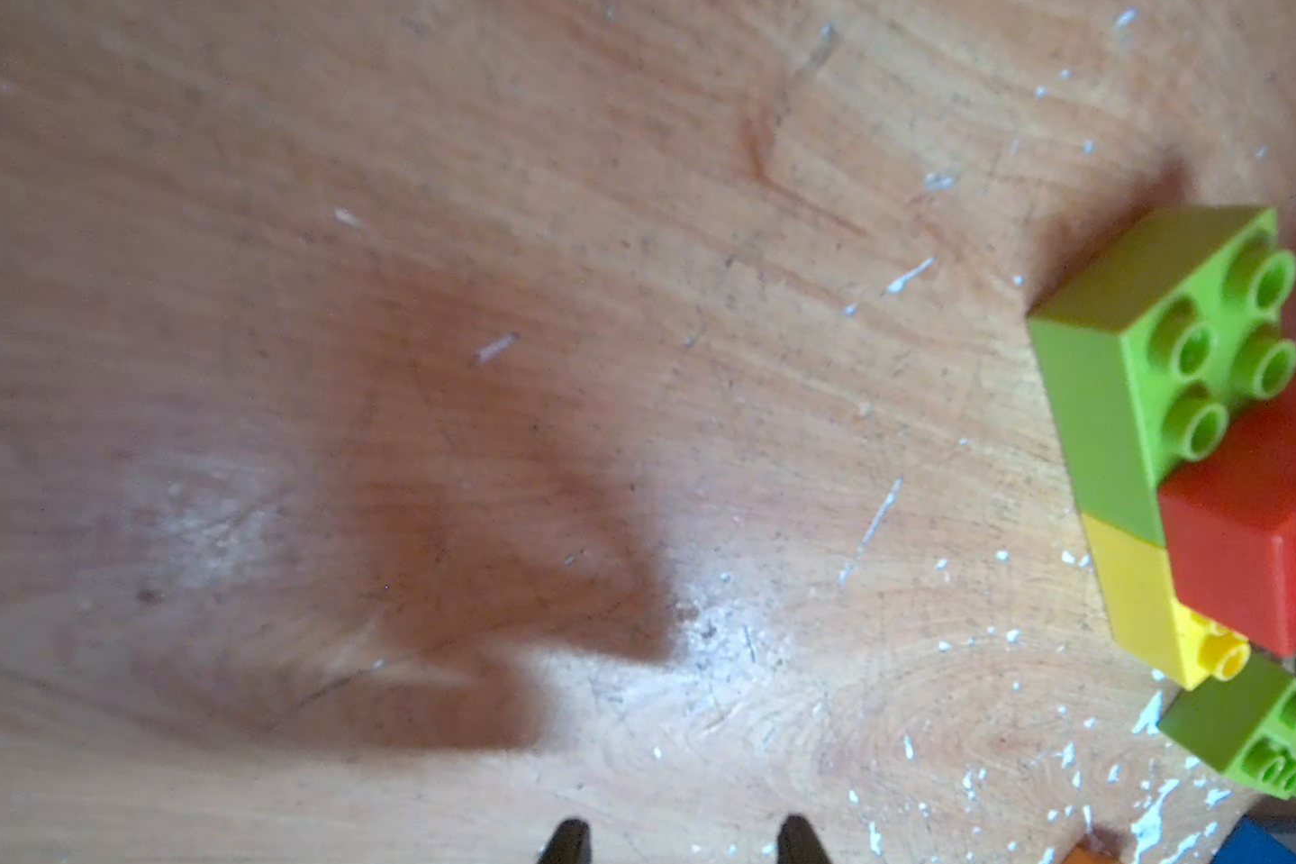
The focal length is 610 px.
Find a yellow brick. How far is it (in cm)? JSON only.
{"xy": [1180, 642], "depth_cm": 13.4}
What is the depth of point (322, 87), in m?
0.067
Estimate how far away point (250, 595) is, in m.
0.083
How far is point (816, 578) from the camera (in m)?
0.117
